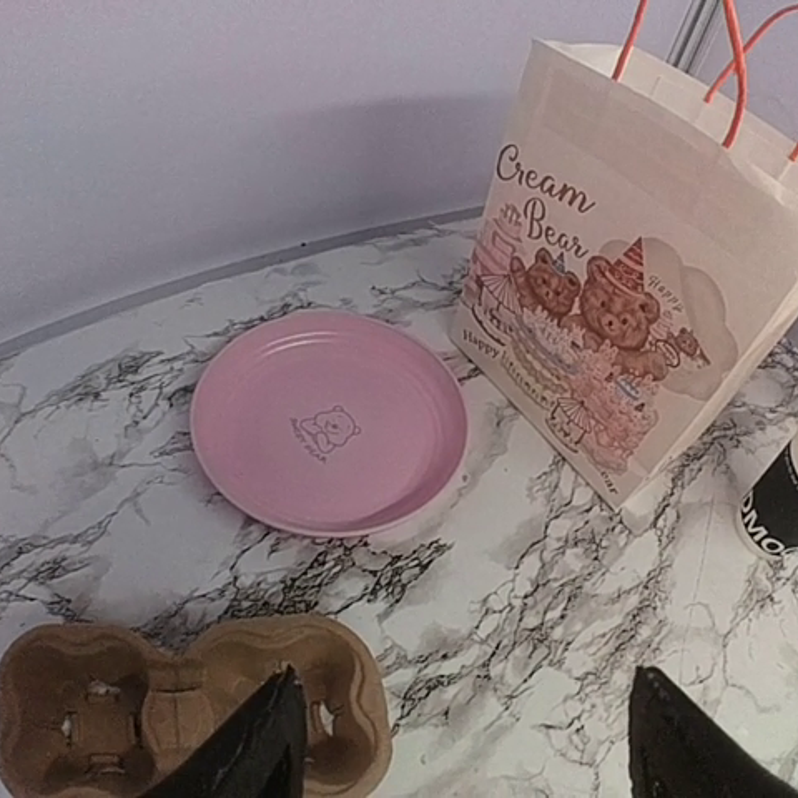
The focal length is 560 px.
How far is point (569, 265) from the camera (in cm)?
35.4
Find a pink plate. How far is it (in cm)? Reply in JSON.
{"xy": [330, 424], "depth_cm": 40.3}
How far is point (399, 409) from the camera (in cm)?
42.5
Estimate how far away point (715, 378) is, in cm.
30.3
